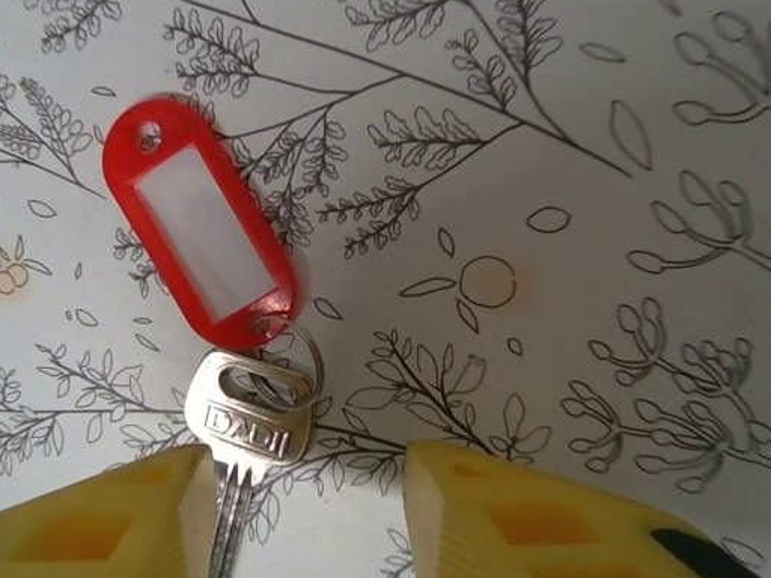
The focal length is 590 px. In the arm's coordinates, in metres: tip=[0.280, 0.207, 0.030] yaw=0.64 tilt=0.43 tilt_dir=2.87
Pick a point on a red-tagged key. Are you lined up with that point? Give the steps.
Red-tagged key: at (246, 419)
Going straight down, the gripper lands at: (331, 429)
Gap right in the image ≈ -0.016 m
Gap up in the image ≈ 0.001 m
Image right, in the arm's axes = (cos(yaw), sin(yaw)) = (cos(0.64), sin(0.64)) = (0.802, 0.597)
Image up, in the arm's axes = (-sin(yaw), cos(yaw)) = (-0.597, 0.802)
Move = gap right × image right + gap up × image up = -0.016 × (0.802, 0.597) + 0.001 × (-0.597, 0.802) = (-0.013, -0.009) m
Goal = tip + move = (0.280, 0.207) + (-0.013, -0.009) = (0.267, 0.198) m
Distance to move = √((-0.013)² + (-0.009)²) = 0.016 m
Lined up (within 0.02 m)? 0.016 < 0.02, so yes
